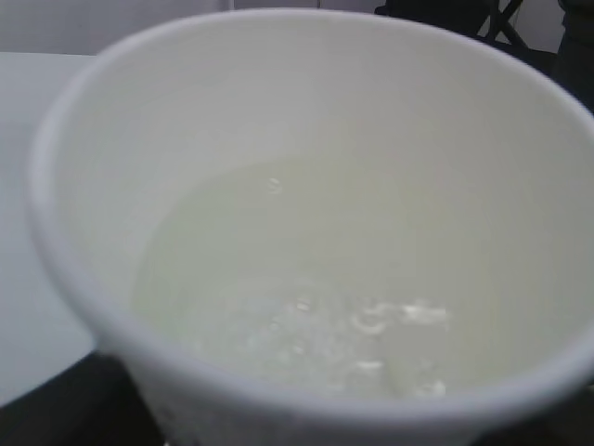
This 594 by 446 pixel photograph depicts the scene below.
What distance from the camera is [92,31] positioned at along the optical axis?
707 millimetres

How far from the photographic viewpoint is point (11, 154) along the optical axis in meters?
0.379

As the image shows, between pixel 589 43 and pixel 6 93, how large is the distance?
52.8 cm

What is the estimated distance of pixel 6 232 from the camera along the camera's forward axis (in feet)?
0.985

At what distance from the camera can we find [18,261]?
28.0 centimetres

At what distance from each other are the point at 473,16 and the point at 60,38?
2.986 ft

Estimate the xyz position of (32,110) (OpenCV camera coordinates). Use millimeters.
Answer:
(-256, -95, 447)

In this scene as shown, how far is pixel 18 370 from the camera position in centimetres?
22.2

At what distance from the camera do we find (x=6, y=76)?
1.666 feet

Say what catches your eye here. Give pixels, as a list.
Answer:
- water [305,316]

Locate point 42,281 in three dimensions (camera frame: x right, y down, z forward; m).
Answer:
(-0.149, 0.043, 0.269)

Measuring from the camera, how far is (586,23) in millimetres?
316

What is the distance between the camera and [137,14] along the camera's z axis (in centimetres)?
72.3

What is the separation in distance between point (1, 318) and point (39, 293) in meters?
0.022

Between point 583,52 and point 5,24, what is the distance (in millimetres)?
716

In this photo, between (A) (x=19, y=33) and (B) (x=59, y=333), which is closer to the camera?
(B) (x=59, y=333)
